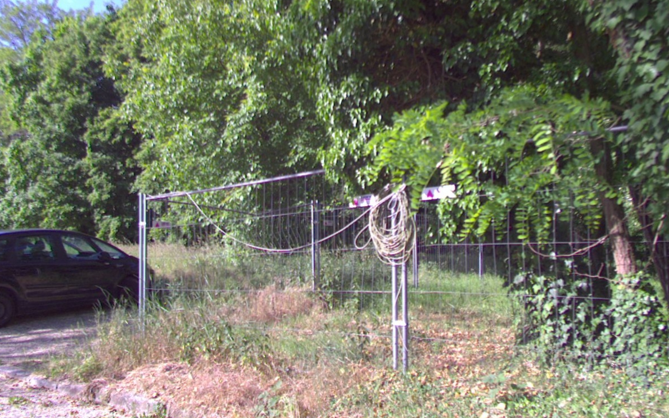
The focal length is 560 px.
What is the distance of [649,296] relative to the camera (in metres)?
4.05

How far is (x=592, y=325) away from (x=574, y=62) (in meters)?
5.10

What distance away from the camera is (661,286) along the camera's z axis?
4086 mm

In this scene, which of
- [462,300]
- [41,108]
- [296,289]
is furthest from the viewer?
[41,108]

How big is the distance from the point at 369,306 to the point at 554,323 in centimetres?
294

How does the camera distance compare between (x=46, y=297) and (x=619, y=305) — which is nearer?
(x=619, y=305)

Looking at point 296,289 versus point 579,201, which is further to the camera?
point 296,289

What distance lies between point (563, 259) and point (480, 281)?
9.31m

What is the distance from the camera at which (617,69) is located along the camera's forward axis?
4.32 metres

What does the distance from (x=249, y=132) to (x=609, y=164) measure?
516 inches

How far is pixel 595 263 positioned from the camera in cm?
443

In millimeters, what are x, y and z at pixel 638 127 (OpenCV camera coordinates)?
(1425, -370, 2716)

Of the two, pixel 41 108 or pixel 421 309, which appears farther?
pixel 41 108

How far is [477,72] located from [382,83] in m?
0.76

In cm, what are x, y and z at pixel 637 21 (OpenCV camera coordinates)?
(139, -84, 268)

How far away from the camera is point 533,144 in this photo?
3019mm

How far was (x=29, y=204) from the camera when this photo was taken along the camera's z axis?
32.2 meters

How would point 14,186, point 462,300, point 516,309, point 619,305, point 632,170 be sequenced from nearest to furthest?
point 632,170 → point 619,305 → point 516,309 → point 462,300 → point 14,186

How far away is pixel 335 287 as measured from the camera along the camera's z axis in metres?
9.31

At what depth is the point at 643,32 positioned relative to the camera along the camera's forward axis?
8.72 feet

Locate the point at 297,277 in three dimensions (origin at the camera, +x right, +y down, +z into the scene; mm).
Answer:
(-674, 1195, 10011)

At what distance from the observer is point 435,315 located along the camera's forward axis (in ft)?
28.4

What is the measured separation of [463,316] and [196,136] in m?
9.67
